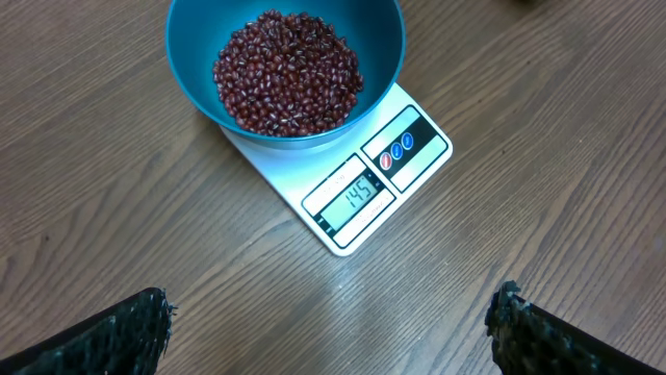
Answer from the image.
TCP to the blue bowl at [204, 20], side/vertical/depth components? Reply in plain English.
Getting the fingertips onto the blue bowl requires moving 0.103 m left, 0.075 m up and 0.226 m forward.

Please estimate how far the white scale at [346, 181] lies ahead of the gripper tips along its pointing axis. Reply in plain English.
Along where the gripper points, the separation between its tips and the white scale is 0.199 m.

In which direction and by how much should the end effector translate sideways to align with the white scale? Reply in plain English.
The lateral move that lines the hand up with the white scale is 0.010 m right.

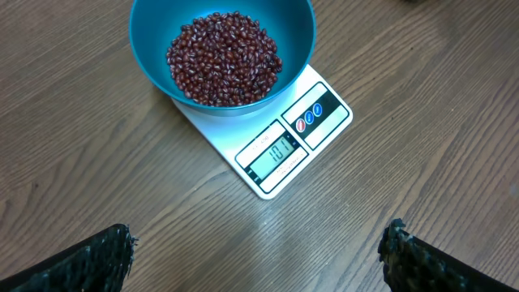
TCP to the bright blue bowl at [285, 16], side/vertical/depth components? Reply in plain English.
Getting the fingertips onto the bright blue bowl requires moving 0.027 m right, 0.074 m up and 0.245 m forward.

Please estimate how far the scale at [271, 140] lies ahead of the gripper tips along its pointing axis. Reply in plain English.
Along where the gripper points, the separation between its tips and the scale is 0.200 m.

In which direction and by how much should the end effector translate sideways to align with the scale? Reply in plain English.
The lateral move that lines the hand up with the scale is 0.012 m right.

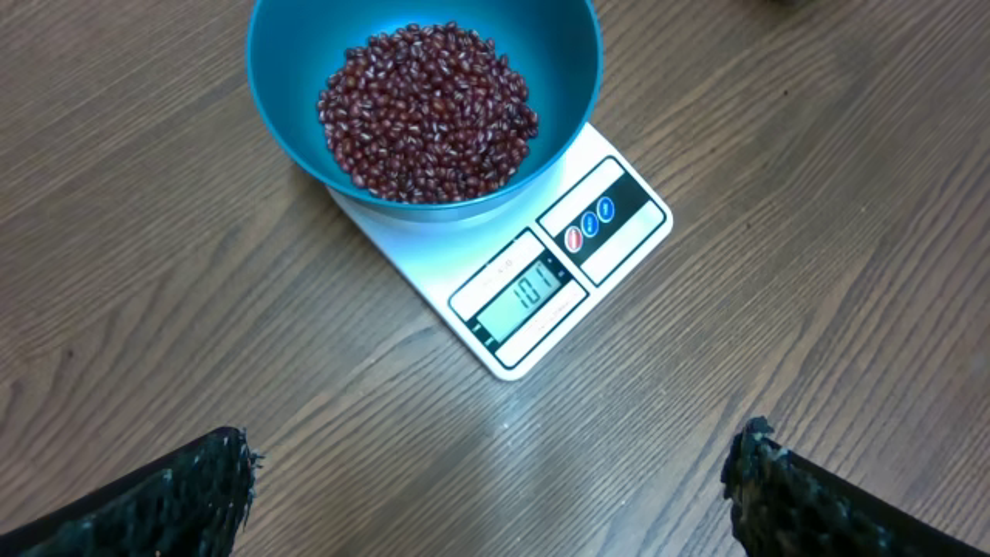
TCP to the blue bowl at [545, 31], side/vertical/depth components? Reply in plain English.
Getting the fingertips onto the blue bowl requires moving 0.027 m right, 0.074 m up and 0.245 m forward.

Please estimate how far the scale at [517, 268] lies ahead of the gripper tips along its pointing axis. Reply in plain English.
Along where the gripper points, the separation between its tips and the scale is 0.200 m.

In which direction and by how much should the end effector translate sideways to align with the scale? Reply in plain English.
The lateral move that lines the hand up with the scale is 0.012 m right.

